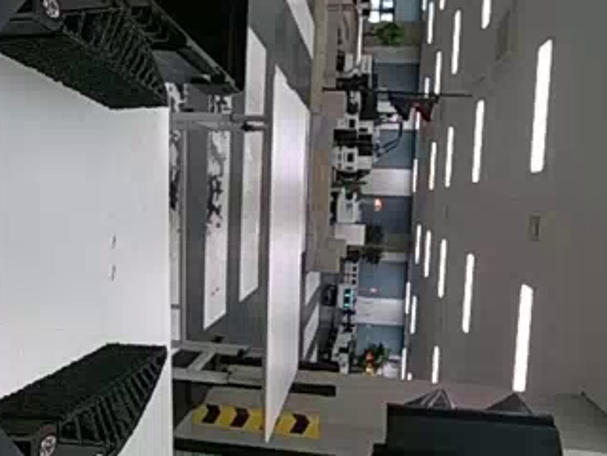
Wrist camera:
Input: is the point at (602, 272) closer than 2 m to the camera
Output: nope
Input: What's the distance from my viewpoint to the point at (285, 105)?
Output: roughly 1.40 m
Input: Does the point at (594, 310) or the point at (494, 185) sit farther from the camera?
Output: the point at (494, 185)
Input: How do the point at (579, 418) and the point at (152, 314) compare, which is closer to the camera?
Output: the point at (152, 314)
